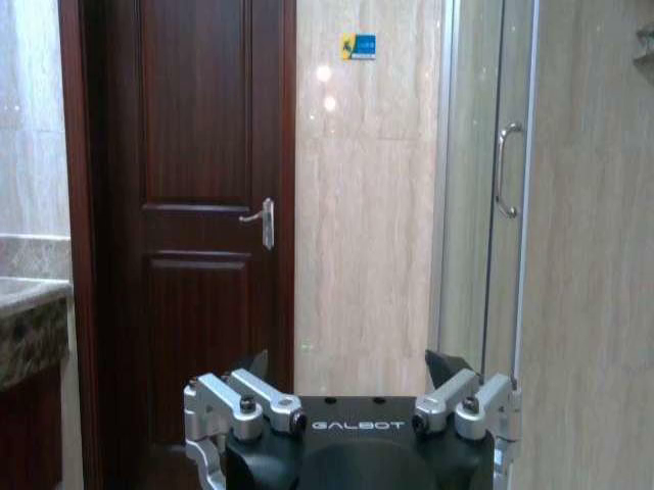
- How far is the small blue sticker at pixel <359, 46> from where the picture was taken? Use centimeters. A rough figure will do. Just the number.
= 118
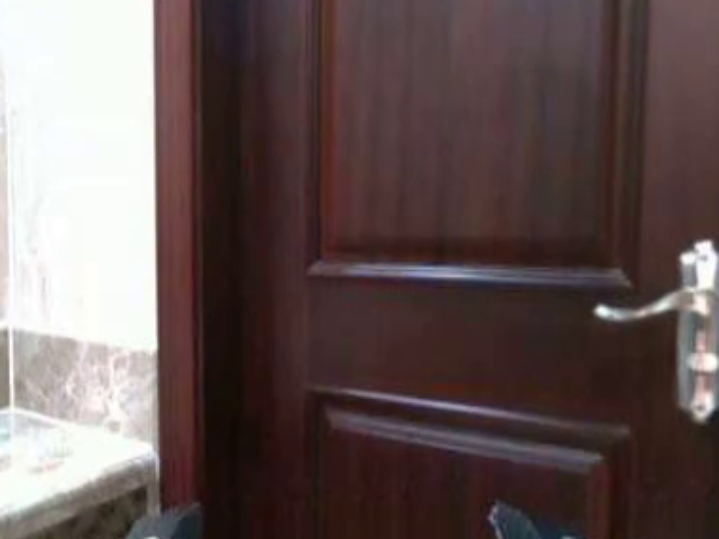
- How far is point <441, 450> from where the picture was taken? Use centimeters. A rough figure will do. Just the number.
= 85
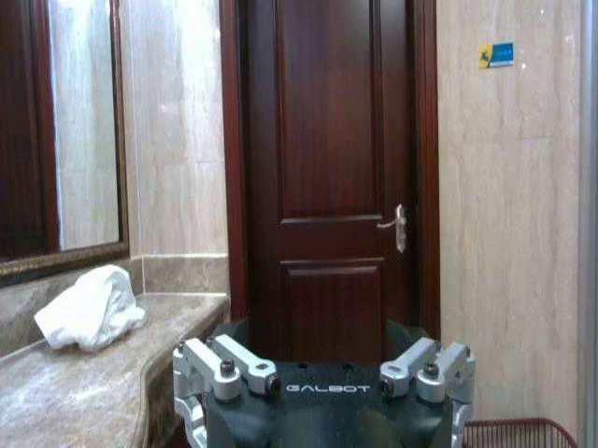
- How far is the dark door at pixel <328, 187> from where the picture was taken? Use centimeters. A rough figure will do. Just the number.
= 131
